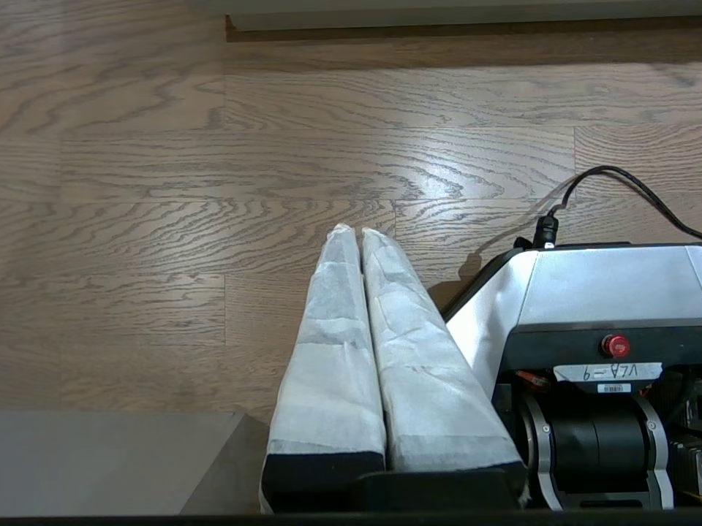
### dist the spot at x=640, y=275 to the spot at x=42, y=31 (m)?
Around 1.066 m, point to point.

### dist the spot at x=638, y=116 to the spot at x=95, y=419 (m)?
Around 1.089 m, point to point.

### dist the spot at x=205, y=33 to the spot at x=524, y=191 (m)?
Around 0.648 m, point to point.

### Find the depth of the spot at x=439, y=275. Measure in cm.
85.2 cm, roughly.

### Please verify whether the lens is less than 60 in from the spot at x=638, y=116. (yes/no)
yes

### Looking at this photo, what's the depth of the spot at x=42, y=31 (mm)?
Approximately 845 mm.

